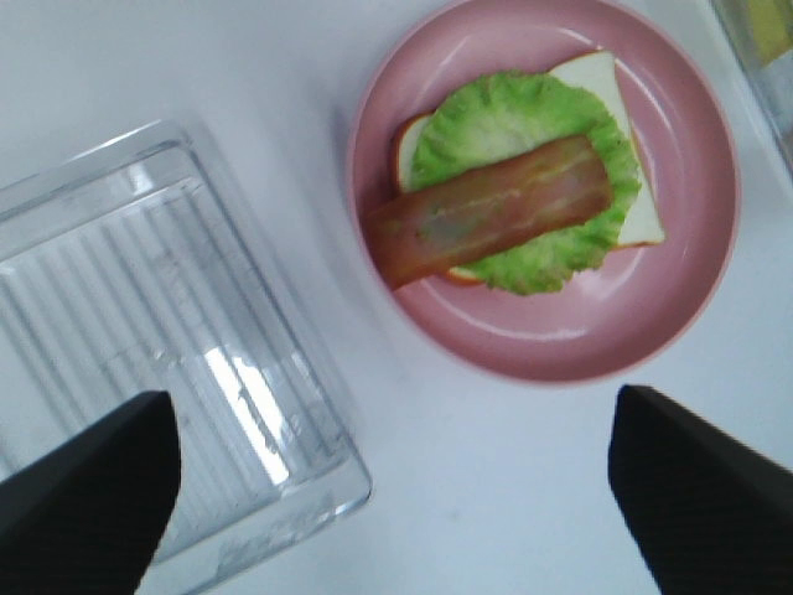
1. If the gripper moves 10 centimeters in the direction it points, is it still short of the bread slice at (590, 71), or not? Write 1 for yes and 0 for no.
1
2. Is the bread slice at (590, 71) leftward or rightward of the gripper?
Right.
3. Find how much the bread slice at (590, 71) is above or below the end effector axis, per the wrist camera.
Up by 5.6 centimeters.
